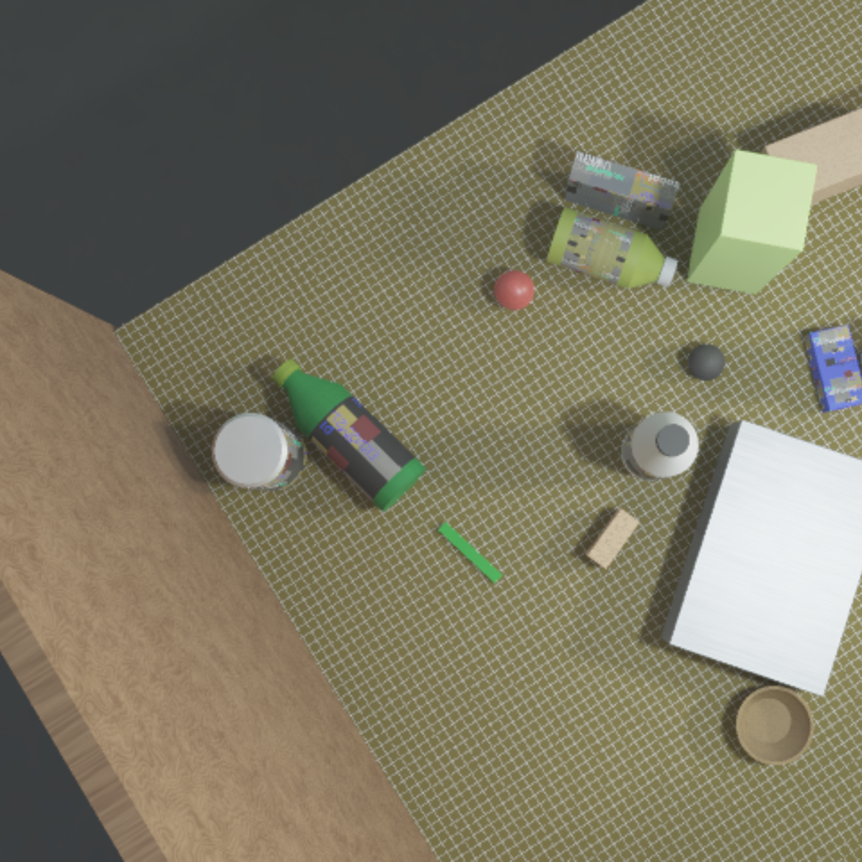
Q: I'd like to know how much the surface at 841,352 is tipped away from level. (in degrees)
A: 0 degrees
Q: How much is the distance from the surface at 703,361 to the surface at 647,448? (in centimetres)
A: 16 cm
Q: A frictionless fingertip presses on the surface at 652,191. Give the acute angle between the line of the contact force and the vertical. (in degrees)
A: 0 degrees
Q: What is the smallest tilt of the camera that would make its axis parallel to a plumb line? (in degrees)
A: 7 degrees
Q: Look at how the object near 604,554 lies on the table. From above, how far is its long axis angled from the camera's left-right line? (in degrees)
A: 54 degrees
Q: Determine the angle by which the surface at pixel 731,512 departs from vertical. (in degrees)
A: 90 degrees
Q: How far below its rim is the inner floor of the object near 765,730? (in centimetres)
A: 3 cm
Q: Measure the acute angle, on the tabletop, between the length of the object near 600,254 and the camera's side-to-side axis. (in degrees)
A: 19 degrees
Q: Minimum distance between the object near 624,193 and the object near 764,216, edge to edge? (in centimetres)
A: 3 cm
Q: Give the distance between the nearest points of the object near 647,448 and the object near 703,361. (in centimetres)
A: 6 cm
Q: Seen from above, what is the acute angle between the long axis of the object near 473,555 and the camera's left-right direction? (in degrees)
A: 43 degrees
